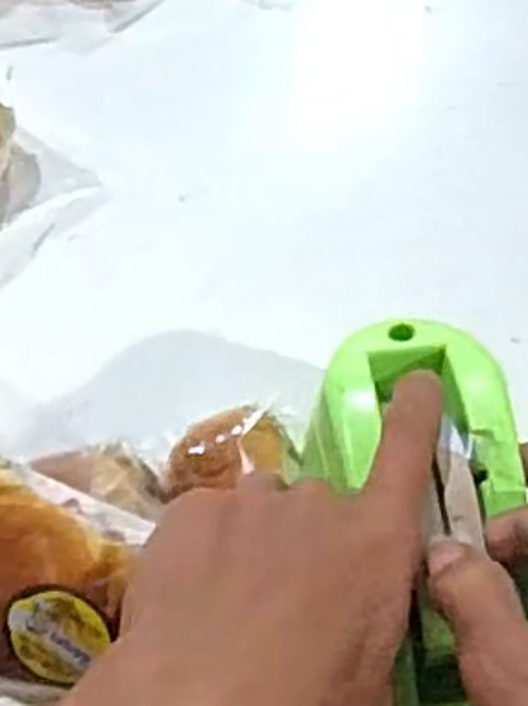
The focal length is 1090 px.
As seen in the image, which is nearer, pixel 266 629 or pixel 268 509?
pixel 266 629

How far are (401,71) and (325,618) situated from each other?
39.9cm

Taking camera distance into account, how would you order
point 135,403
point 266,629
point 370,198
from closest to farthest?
point 266,629, point 135,403, point 370,198

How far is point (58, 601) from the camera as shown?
341 mm

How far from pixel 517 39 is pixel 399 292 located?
0.190 m

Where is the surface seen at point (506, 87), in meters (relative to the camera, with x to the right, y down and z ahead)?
(0.142, -0.155, 0.622)

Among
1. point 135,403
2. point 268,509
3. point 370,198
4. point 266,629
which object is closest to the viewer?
point 266,629

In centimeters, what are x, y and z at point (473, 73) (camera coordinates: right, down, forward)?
(12.4, -16.5, 62.6)

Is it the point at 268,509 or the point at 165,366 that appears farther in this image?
the point at 165,366

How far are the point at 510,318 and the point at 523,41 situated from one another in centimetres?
19.0

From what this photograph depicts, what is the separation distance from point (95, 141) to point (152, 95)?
0.048 meters

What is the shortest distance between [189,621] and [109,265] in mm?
299

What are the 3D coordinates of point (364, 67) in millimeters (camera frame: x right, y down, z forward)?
(60, -169, 629)

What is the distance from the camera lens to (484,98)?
0.618 metres

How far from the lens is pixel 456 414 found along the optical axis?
1.339 ft

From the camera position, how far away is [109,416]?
53.0 centimetres

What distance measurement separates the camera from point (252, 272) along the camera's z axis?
57.3cm

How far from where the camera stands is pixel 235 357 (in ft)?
1.819

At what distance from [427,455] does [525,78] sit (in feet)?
1.092

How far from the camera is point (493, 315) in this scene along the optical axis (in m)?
0.557

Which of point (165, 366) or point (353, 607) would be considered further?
point (165, 366)

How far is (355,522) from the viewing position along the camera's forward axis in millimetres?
344

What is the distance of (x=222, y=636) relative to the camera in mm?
294
